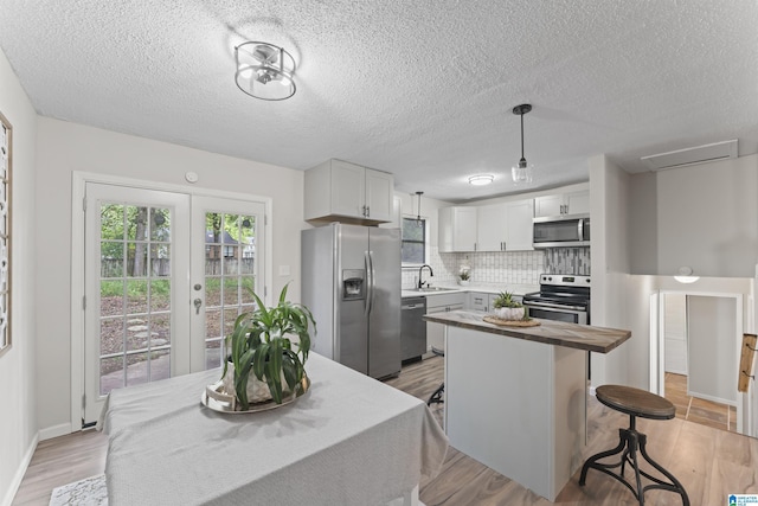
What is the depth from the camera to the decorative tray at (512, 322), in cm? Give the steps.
Opposite edges: (483, 320), (540, 323)
True size across the view ≈ 37.6 cm
Apparent size = √((540 − 483)² + (323 − 320)²) = 57 px
Focal length ≈ 330 px
Depth = focal length × true size / apparent size = 330 × 37.6 / 57 = 217.7 cm
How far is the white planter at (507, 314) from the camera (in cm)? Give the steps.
Opposite edges: (493, 313), (525, 313)
True size across the view ≈ 21.5 cm
Apparent size = 525 − 493 = 32 px
Depth = focal length × true size / apparent size = 330 × 21.5 / 32 = 221.7 cm
